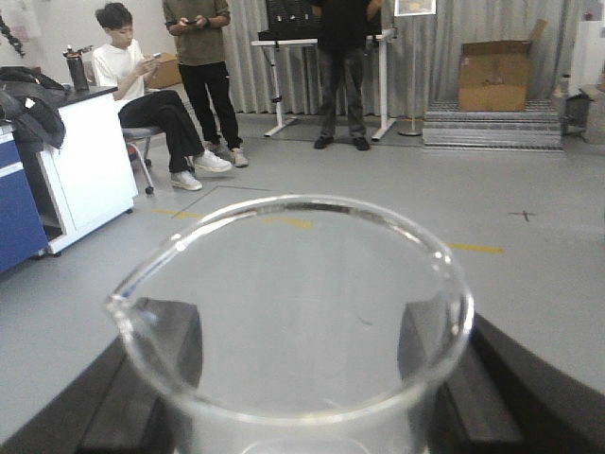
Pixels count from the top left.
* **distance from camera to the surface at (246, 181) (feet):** 10.9
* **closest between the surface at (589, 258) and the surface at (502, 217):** surface at (589, 258)
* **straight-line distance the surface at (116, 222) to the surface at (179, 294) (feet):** 9.8
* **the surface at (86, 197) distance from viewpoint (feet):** 8.7
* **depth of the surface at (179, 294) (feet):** 0.4
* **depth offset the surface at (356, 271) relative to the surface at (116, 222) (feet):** -9.0
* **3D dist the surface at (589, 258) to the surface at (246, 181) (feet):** 7.0
